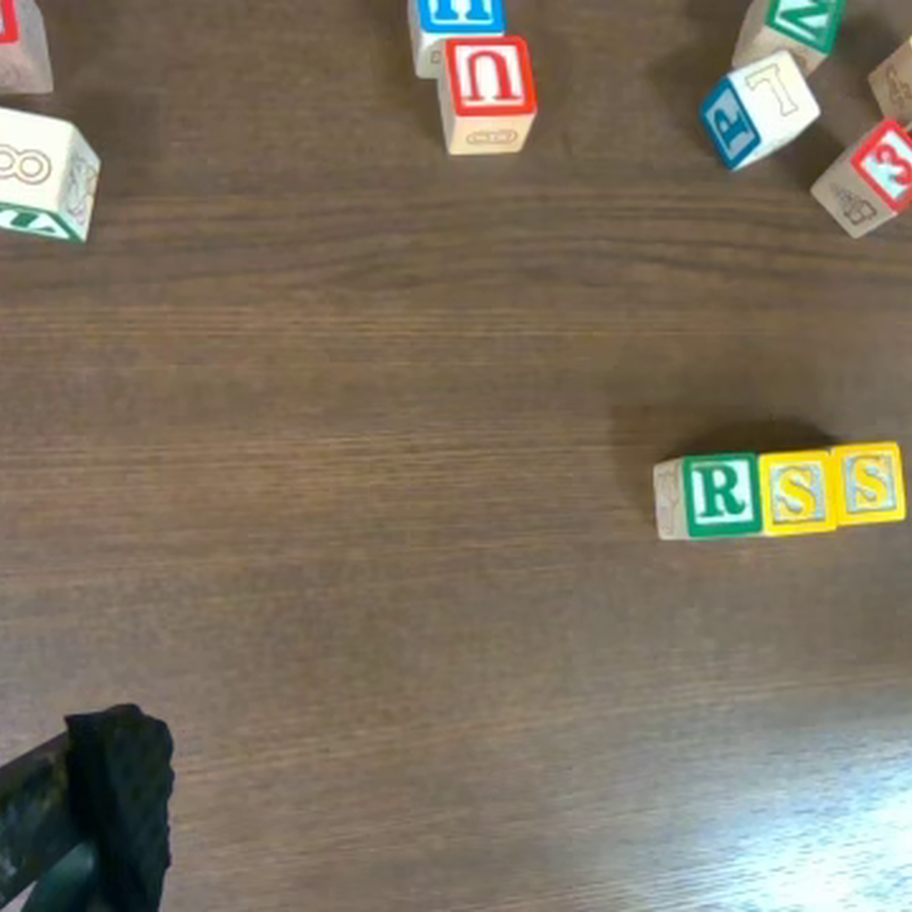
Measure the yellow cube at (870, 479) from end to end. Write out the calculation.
Actual size ≈ 3.0 cm
Endpoints: (869, 444), (872, 522)
Apparent size = √((872 - 869)² + (522 - 444)²) = 78 px
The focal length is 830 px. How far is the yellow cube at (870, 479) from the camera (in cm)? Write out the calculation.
Depth = focal length × actual size / apparent size = 830 × 3.0 / 78 = 31.9 cm
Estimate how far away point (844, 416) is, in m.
0.35
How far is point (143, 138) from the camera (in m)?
0.29
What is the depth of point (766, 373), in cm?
34.2
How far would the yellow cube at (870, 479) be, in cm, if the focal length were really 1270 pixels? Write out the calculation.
Depth = focal length × actual size / apparent size = 1270 × 3.0 / 78 = 48.8 cm
